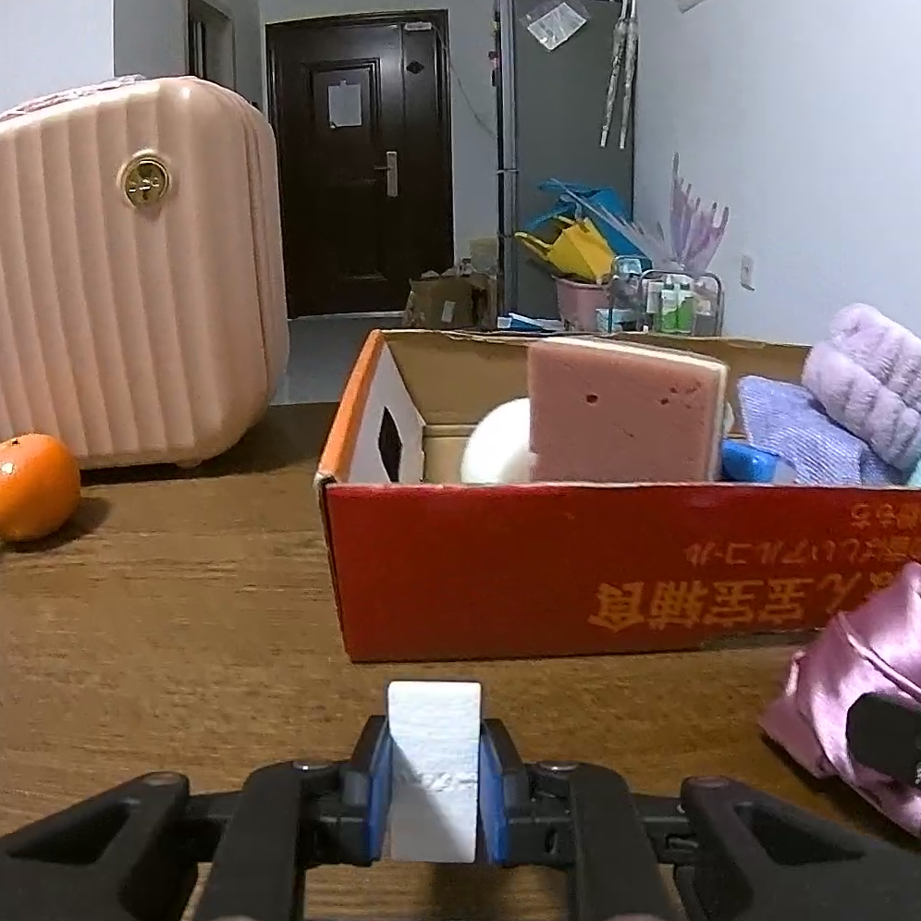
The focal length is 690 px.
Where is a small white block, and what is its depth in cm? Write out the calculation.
Position in the image: (433, 715)
Edges: (433, 862), (434, 682)
Span in pixels = sqrt((434 - 433)^2 + (862 - 682)^2) = 180 px
True span: about 3.9 cm
Depth = focal length * true span / span in pixels = 690 * 3.9 / 180 = 14.9 cm
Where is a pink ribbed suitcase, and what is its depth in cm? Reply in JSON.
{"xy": [73, 273], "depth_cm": 32.0}
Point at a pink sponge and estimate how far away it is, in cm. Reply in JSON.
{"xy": [613, 411], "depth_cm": 23.5}
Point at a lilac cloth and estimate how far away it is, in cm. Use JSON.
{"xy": [895, 644], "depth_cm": 15.3}
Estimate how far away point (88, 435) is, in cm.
37.2
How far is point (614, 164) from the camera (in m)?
2.462
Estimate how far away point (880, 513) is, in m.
0.209
